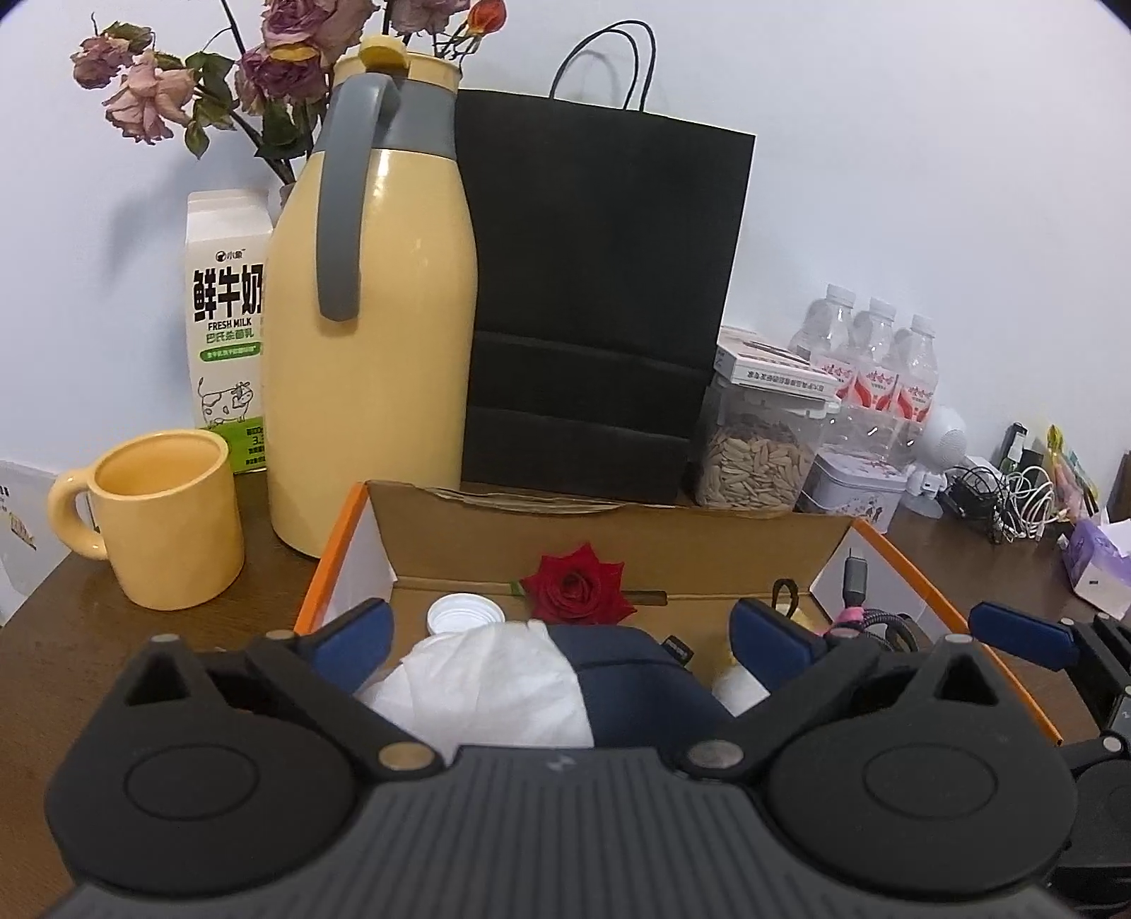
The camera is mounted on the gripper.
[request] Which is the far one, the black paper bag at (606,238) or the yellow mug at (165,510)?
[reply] black paper bag
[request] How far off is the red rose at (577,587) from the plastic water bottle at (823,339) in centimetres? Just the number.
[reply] 40.1
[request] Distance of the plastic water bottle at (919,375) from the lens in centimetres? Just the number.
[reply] 49.6
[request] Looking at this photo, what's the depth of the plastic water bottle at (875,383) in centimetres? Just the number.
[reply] 49.5
